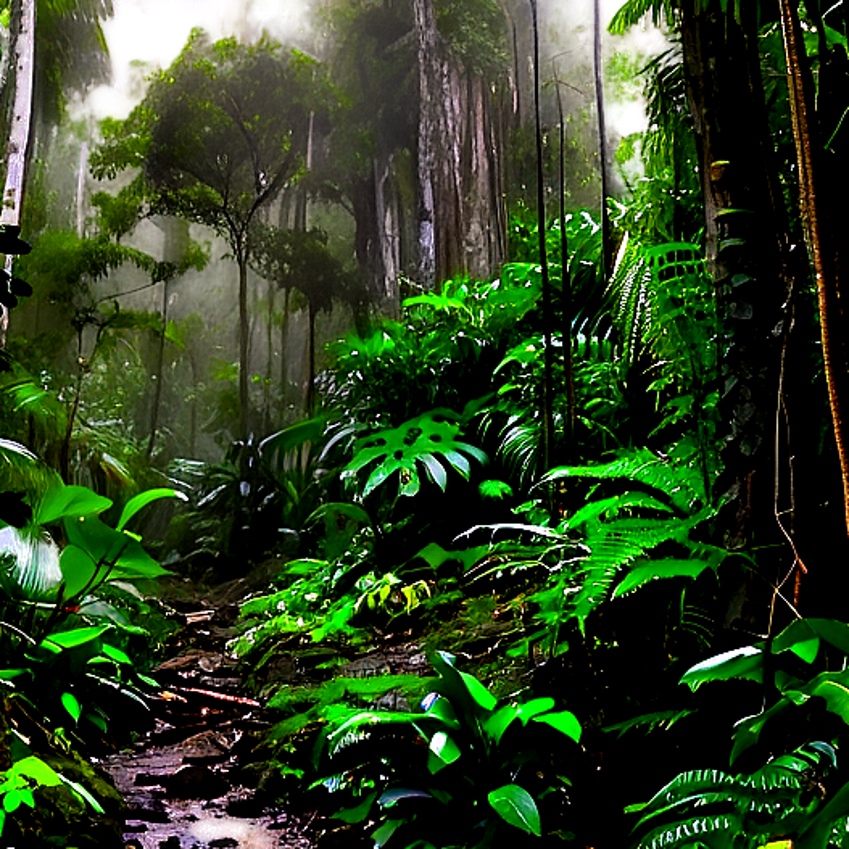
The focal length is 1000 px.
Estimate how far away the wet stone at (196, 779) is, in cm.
365.9
